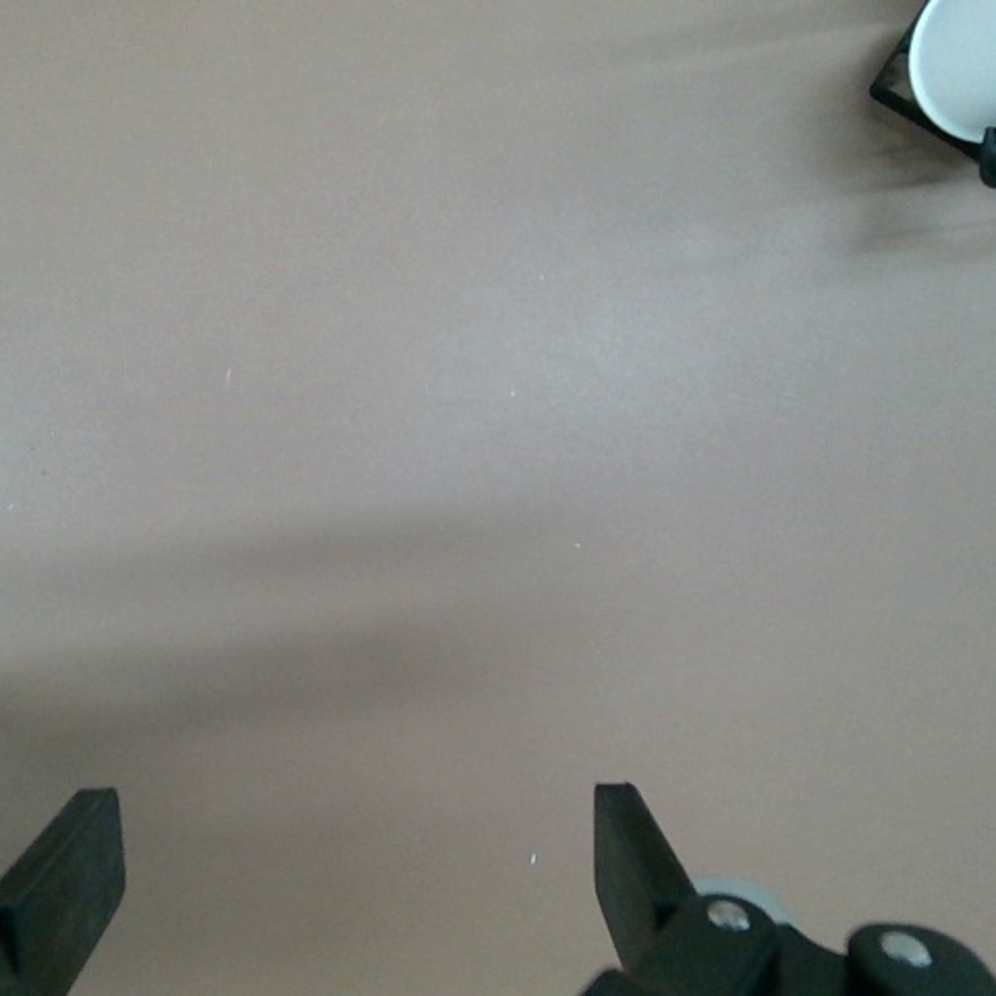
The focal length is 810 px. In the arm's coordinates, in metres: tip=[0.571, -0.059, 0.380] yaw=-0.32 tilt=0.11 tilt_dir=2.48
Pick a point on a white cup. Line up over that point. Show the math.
White cup: pixel (986, 61)
Where the gripper would land: (452, 544)
Gap right in the picture ~ 0.263 m
Gap up in the picture ~ 0.248 m
Picture right, in the arm's axes = (cos(yaw), sin(yaw)) = (cos(-0.32), sin(-0.32)) = (0.949, -0.315)
Picture up, in the arm's axes = (-sin(yaw), cos(yaw)) = (0.315, 0.949)
Move = gap right * picture right + gap up * picture up = 0.263 * (0.949, -0.315) + 0.248 * (0.315, 0.949) = (0.328, 0.153) m
Target = tip + move = (0.571, -0.059) + (0.328, 0.153) = (0.899, 0.094) m
Distance to move = sqrt(0.328**2 + 0.153**2) = 0.362 m
Already lined up (within 0.02 m)? 0.362 >= 0.02, so no
